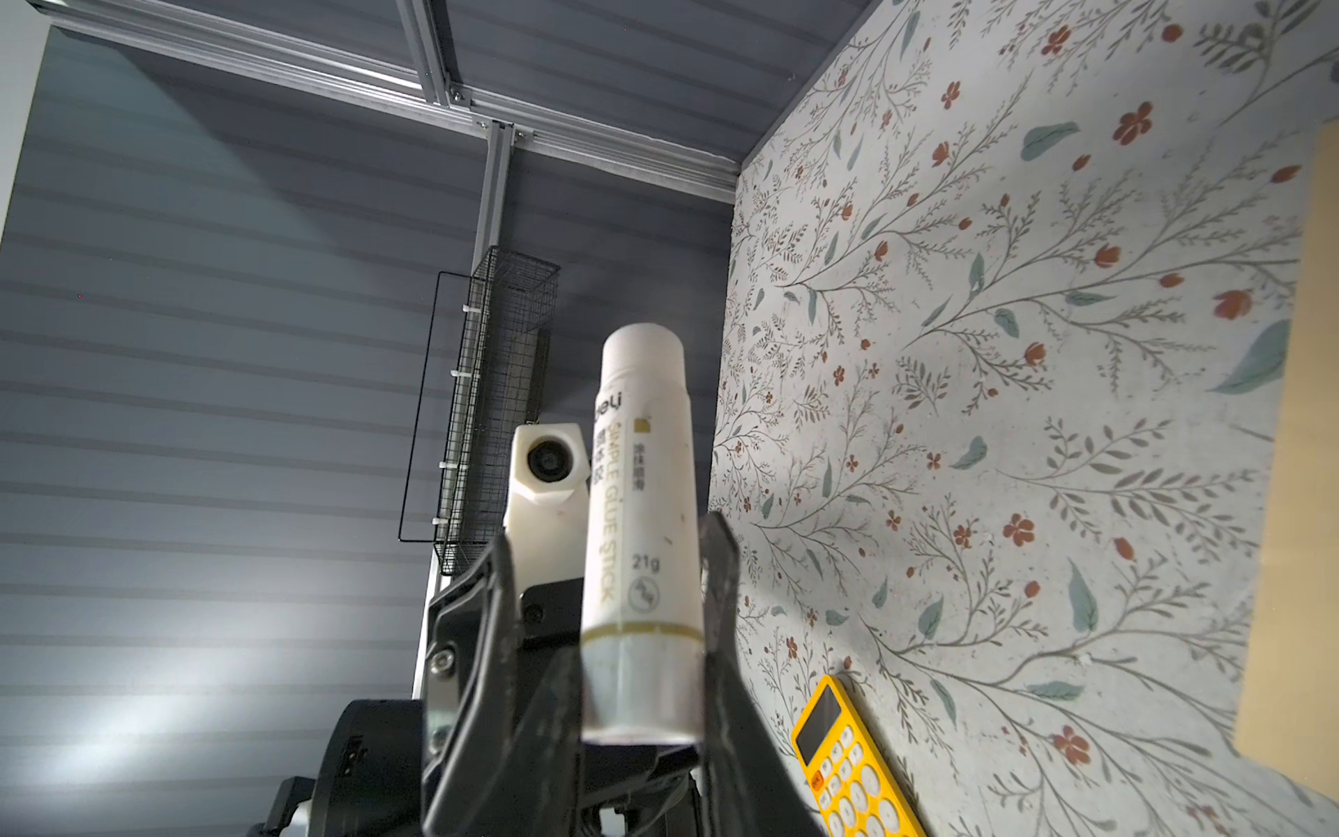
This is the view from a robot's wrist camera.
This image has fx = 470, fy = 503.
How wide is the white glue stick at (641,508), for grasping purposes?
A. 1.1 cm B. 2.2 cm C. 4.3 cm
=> B
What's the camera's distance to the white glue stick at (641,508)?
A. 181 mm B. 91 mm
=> B
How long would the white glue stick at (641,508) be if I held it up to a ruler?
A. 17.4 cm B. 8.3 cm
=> B
